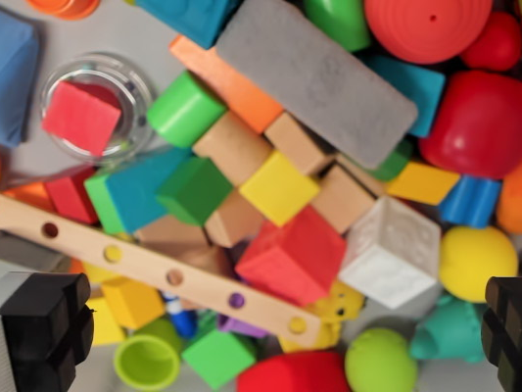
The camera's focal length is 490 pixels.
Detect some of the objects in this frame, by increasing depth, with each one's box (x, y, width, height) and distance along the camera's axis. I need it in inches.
teal textured block: [364, 56, 82, 81], 13.1 in
red wooden cube: [42, 81, 79, 76], 13.8 in
white textured block: [339, 197, 102, 112], 13.9 in
teal textured block: [157, 158, 76, 68], 14.0 in
red wooden cube: [236, 207, 110, 99], 14.0 in
yellow wooden cube: [239, 151, 81, 75], 14.4 in
yellow wooden cube: [386, 162, 74, 43], 14.5 in
red wooden cube: [44, 166, 54, 58], 14.6 in
yellow ball: [440, 226, 78, 77], 15.0 in
yellow wooden cube: [101, 277, 65, 52], 15.7 in
teal textured block: [181, 312, 76, 78], 16.5 in
yellow wooden cube: [87, 297, 39, 49], 16.5 in
yellow wooden cube: [278, 322, 64, 31], 16.7 in

